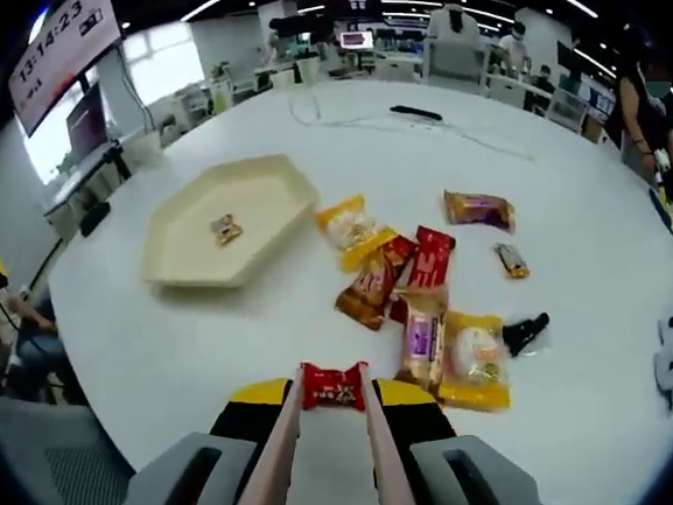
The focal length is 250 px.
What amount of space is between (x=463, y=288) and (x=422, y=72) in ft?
5.746

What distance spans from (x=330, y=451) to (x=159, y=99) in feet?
17.366

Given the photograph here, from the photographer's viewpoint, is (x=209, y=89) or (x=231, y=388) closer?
(x=231, y=388)

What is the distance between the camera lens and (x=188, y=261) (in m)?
0.220

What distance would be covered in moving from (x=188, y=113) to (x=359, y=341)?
4.814 metres

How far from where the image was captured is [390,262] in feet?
0.607

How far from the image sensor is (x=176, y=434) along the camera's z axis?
0.373ft

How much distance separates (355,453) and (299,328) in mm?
95

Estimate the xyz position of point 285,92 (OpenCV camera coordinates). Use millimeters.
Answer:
(-192, -615, 789)

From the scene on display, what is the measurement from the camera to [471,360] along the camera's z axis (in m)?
0.123

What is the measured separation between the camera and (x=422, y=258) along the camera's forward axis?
0.185m

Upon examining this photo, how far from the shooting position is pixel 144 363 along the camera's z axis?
0.152 metres

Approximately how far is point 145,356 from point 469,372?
0.254 m

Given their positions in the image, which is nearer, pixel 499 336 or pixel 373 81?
pixel 499 336

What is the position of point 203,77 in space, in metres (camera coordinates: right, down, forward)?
(-2.690, -3.661, 3.583)

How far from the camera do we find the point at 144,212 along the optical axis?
32.2cm

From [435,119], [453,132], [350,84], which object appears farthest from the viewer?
[350,84]

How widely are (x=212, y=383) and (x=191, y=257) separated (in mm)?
134

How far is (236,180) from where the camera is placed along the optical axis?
30.7 cm

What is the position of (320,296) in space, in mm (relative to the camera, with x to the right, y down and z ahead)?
(-12, 34, 186)

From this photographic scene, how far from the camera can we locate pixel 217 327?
0.175m

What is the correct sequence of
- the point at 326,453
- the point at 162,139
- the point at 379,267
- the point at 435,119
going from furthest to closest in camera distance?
the point at 162,139 > the point at 435,119 > the point at 379,267 > the point at 326,453

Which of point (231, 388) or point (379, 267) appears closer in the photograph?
point (231, 388)
